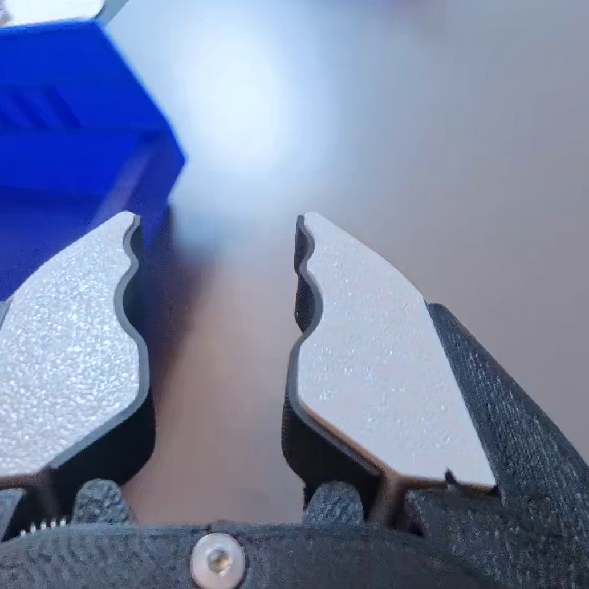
From this vantage point, how far off is the point at 406,57? Roughly is fine. Tell me briefly.
Answer:
Its depth is about 259 mm.
Find the depth of the point at 173,179. Roughly is fine. Tell me briefly.
Answer:
Close to 212 mm.
What's the z-distance of the point at 319,187 from the camera? Roughly is fine. Tell me briefly.
Answer:
Close to 230 mm.
Estimate how far the point at 220,90 lies from the point at 199,179 in the physical scene. Roughly is fine. Tell me briefly.
Answer:
That's roughly 75 mm.
Pick the farther one: the point at 220,90 or the point at 26,434. Tell me briefly.
Answer:
The point at 220,90 is farther.
